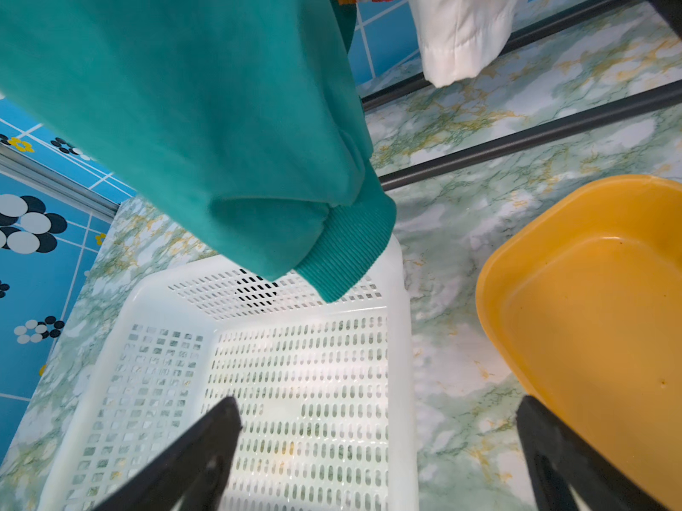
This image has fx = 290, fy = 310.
What's the camera depth reading for the spot at pixel [176, 255]? Answer in a sentence.
I'd estimate 546 mm.
Tell me the distance between the camera and the yellow tub at [610, 309]. Answer in a sentence.
It's about 206 mm away.
Can you estimate how far the spot at pixel [282, 286] is from the spot at pixel [176, 255]? Tell me briefly.
Looks like 326 mm.
Depth check: is the spot at pixel [260, 402] in front of the spot at pixel [105, 316] from the camera's point of view?
yes
What's the z-distance of the spot at pixel [282, 286] from the camera? Tell me briefly.
Roughly 317 mm.
Compute the depth of the spot at pixel [172, 150] in camera coordinates. Tell me briefly.
About 98 mm.
farther from camera: the spot at pixel [451, 161] than the spot at pixel [570, 327]?
yes
